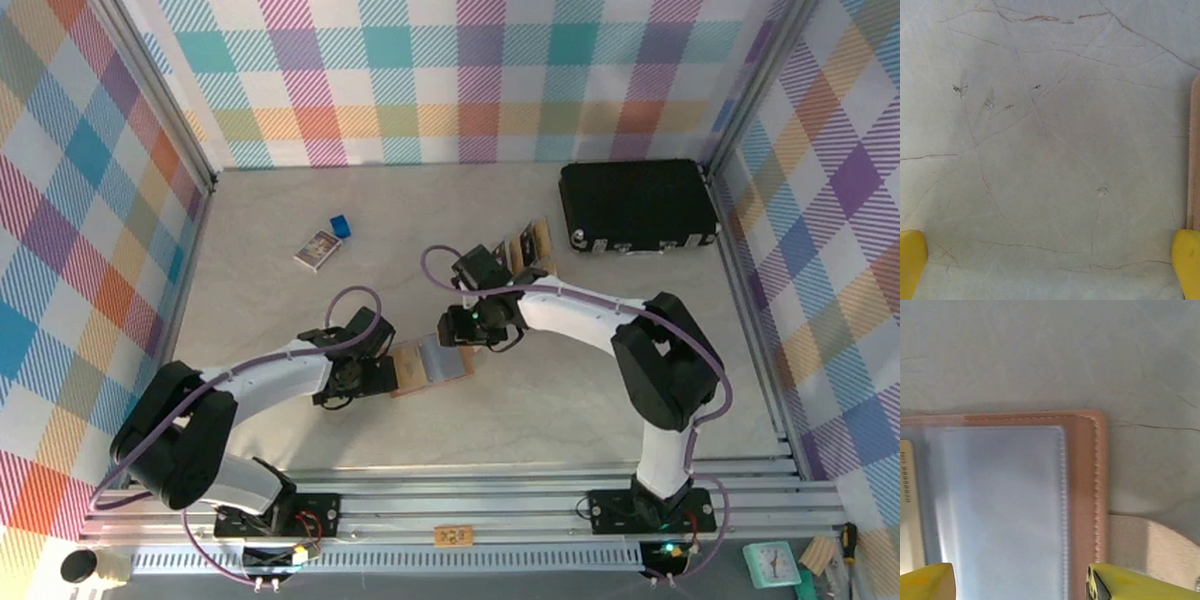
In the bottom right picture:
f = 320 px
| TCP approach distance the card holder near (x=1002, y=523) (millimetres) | 50 |
